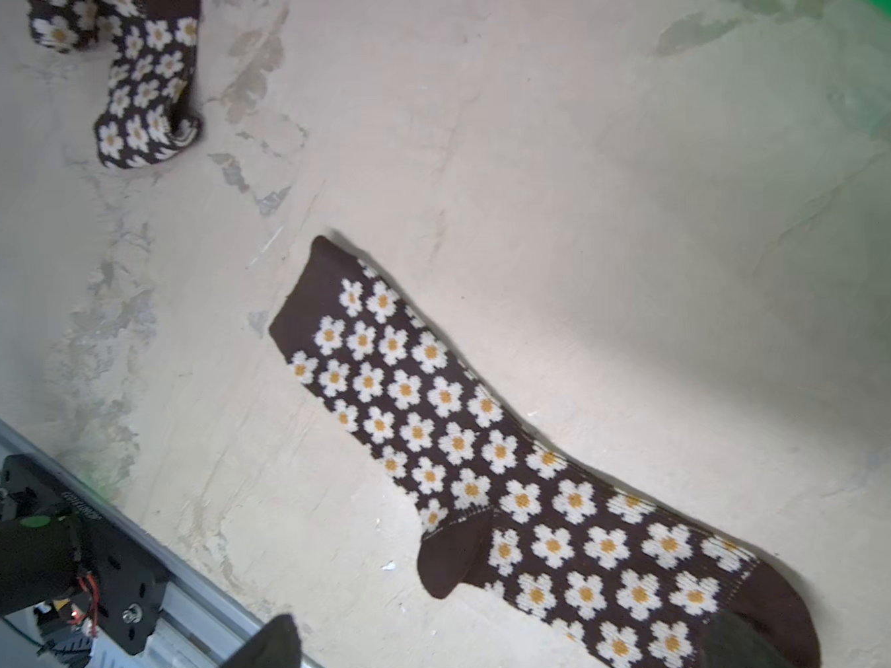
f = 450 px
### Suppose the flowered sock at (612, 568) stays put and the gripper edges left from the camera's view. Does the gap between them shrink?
no

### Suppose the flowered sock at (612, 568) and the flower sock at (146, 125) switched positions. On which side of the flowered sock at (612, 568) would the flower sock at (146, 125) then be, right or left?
right

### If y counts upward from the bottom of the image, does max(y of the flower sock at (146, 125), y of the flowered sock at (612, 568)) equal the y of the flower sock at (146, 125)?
yes

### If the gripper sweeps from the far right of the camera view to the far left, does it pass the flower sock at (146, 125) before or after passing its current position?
after

